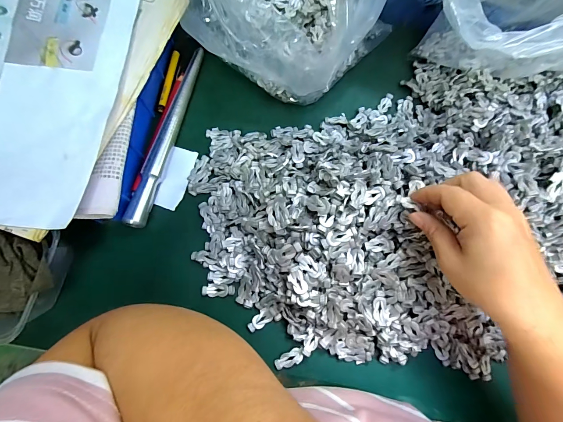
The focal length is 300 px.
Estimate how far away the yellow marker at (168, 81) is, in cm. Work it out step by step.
Edges: (177, 50), (159, 112)
Physical size parallel to the image plane ~ 8.1 cm
Apparent size = sqrt((177 - 159)**2 + (112 - 50)**2) = 65 px
Depth = focal length * physical size / apparent size = 300 * 8.1 / 65 = 37.4 cm
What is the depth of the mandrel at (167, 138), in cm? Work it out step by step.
Edges: (201, 48), (132, 226)
Physical size parallel to the image plane ~ 23.0 cm
Apparent size = sqrt((201 - 132)**2 + (226 - 48)**2) = 191 px
Depth = focal length * physical size / apparent size = 300 * 23.0 / 191 = 36.1 cm
